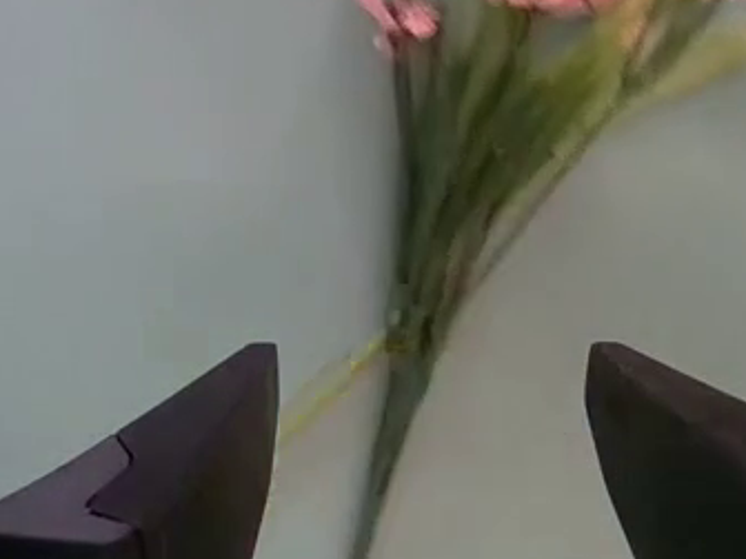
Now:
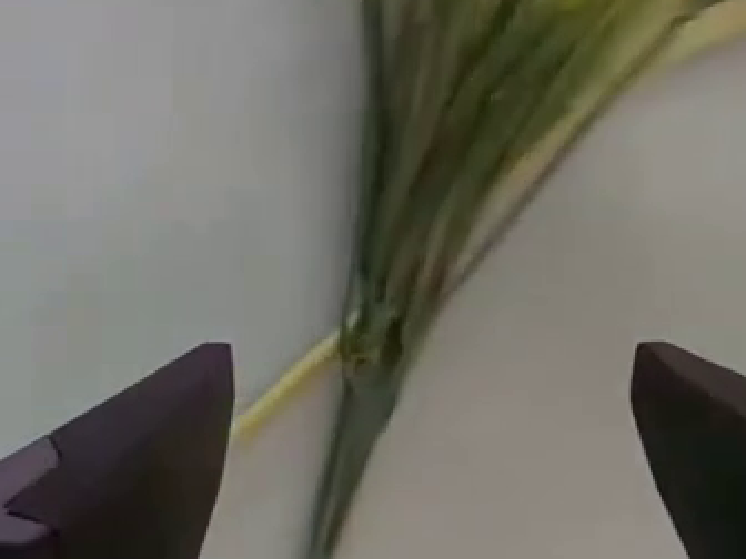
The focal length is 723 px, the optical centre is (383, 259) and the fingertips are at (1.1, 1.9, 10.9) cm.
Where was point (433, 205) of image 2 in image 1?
[453, 230]
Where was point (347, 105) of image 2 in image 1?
[383, 155]
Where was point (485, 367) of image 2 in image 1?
[497, 354]
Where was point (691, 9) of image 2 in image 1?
[642, 79]
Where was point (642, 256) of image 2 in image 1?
[616, 266]
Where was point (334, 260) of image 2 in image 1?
[377, 271]
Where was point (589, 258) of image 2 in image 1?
[575, 268]
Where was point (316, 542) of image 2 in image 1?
[364, 516]
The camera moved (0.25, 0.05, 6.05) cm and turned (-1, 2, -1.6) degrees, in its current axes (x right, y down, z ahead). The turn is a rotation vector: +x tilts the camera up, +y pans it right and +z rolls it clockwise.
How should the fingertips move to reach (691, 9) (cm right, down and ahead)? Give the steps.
Same point in image 1: (642, 79)
Lens distortion: small
Without the rotation = (642, 79) rotated by (1, -2, 1.6) degrees = (620, 75)
Parallax in x = 620 - 691 = -71 px
Pixels from centre = 620 - 383 = 237 px
Depth = (focal length * move right - pixels from centre * move ahead) / parallax = (723 * 0.25 - 237 * 6.05) / (-71) = (180.75 - 1433.85) / (-71) = -1253.1 / (-71) = 17.6 cm
Right of the camera = (x - centre x) * depth / focal length = (691 - 383) * 17.6 / 723 = 7.5 cm
Down from the camera = (y - centre y) * depth / focal length = (9 - 259) * 17.6 / 723 = -6.1 cm
Offset = (right, down, depth) - fingertips = (7.5, -6.1, 17.6) - (1.1, 1.9, 10.9) = (6.4, -8.0, 6.7) cm
Between the fingers? no
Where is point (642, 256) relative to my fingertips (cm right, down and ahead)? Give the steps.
Same point in image 1: (616, 266)
Lens distortion: small
Without the rotation = (616, 266) rotated by (1, -2, 1.6) degrees = (588, 259)
Parallax in x = 588 - 642 = -54 px
Pixels from centre = 588 - 383 = 205 px
Depth = (focal length * move right - pixels from centre * move ahead) / parallax = (723 * 0.25 - 205 * 6.05) / (-54) = (180.75 - 1240.25) / (-54) = -1059.5 / (-54) = 19.6 cm
Right of the camera = (x - centre x) * depth / focal length = (642 - 383) * 19.6 / 723 = 7.0 cm
Down from the camera = (y - centre y) * depth / focal length = (256 - 259) * 19.6 / 723 = -0.1 cm
Offset = (right, down, depth) - fingertips = (7.0, -0.1, 19.6) - (1.1, 1.9, 10.9) = (5.9, -2.0, 8.7) cm
Between the fingers? no
